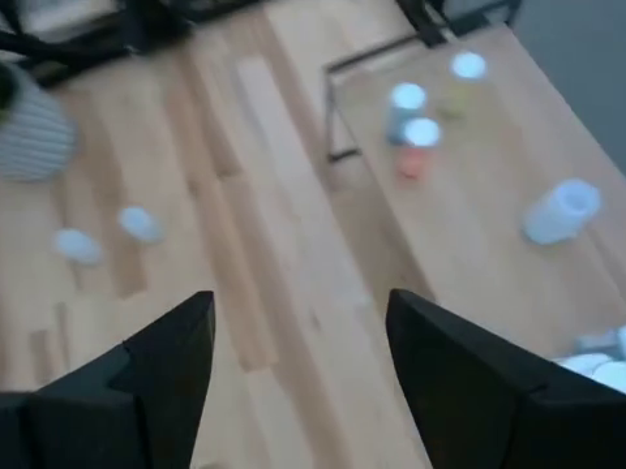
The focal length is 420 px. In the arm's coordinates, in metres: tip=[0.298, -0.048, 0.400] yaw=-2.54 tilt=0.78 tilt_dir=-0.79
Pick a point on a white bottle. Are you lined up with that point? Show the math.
White bottle: pixel (558, 216)
Spot straight below the gripper: (337, 393)
Error right in the picture ≈ 0.178 m
Error up in the picture ≈ 0.114 m
Picture right, in the arm's axes = (cos(yaw), sin(yaw)) = (cos(-2.54), sin(-2.54)) = (-0.824, -0.566)
Picture up, in the arm's axes = (-sin(yaw), cos(yaw)) = (0.566, -0.824)
Move = error right × picture right + error up × picture up = 0.178 × (-0.824, -0.566) + 0.114 × (0.566, -0.824) = (-0.082, -0.195) m
New position = tip + move = (0.298, -0.048) + (-0.082, -0.195) = (0.216, -0.243) m
Distance to move = √((-0.082)² + (-0.195)²) = 0.212 m
Lined up (within 0.02 m)? 0.212 ≥ 0.02, so no
